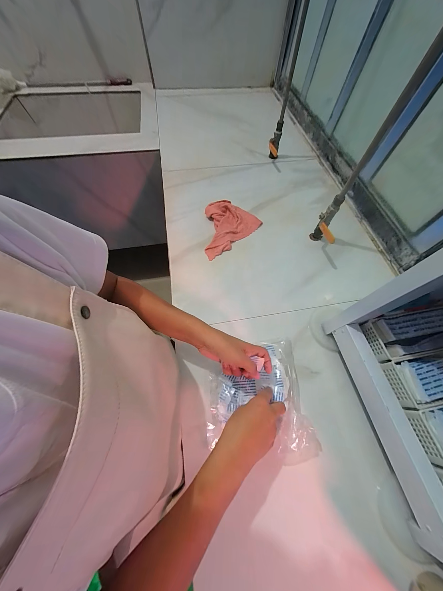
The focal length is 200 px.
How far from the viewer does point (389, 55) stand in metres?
0.567

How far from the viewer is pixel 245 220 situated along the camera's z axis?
613mm

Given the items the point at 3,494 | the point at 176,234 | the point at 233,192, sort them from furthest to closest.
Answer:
the point at 233,192 > the point at 176,234 > the point at 3,494

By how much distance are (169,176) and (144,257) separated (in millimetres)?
675

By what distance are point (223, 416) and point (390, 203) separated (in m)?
0.717

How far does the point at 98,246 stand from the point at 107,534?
1.012 ft

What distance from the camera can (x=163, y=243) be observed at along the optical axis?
1192mm

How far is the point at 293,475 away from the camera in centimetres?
34.3

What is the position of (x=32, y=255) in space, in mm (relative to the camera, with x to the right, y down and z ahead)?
(-171, -36, 177)

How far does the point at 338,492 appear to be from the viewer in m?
0.331

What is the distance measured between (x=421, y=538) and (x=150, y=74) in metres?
1.800

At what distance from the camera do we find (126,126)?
3.502 ft

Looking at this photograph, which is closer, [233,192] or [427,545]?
[427,545]

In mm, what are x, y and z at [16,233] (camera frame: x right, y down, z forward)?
(-173, -52, 166)

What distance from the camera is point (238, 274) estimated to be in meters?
0.534

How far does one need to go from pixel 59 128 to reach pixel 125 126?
0.376 meters

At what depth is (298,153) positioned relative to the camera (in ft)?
2.734

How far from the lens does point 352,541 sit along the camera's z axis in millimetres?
307

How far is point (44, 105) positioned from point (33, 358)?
154.1 cm

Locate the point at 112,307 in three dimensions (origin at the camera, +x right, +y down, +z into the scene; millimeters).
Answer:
(-131, 15, 235)

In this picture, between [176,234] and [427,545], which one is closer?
[427,545]

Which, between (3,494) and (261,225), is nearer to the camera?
(3,494)

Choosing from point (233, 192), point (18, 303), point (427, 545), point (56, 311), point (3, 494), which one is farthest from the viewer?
point (233, 192)
